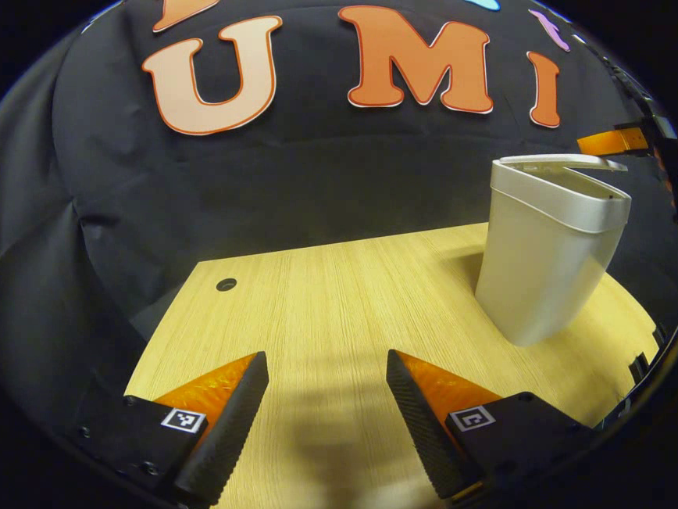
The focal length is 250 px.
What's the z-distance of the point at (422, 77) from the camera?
Roughly 37.1 centimeters.

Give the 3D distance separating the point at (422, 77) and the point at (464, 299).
Somewhere around 51.4 centimeters.

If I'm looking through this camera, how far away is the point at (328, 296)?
Around 47.9 centimeters.

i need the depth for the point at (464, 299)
I'd estimate 41.7 centimeters.

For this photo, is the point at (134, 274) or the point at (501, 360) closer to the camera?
Looks like the point at (501, 360).

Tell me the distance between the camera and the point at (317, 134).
The depth is 44.5 centimeters.

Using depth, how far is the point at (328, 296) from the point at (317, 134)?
It comes to 36.6 centimeters.

